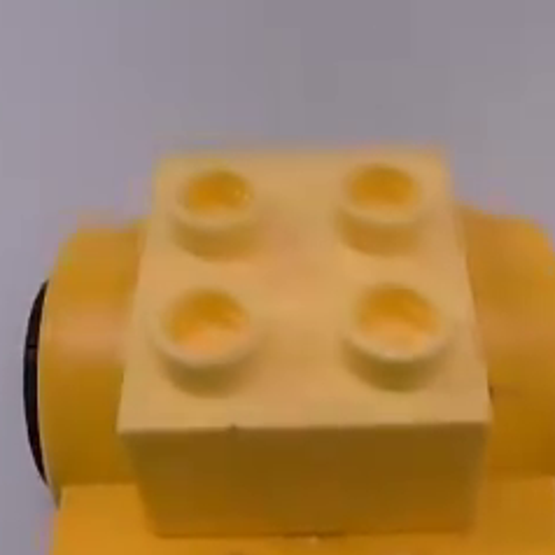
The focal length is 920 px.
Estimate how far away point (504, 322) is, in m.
0.095
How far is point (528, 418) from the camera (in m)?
0.093
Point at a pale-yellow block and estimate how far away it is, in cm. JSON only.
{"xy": [304, 395], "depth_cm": 8.0}
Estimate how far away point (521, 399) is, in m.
0.093
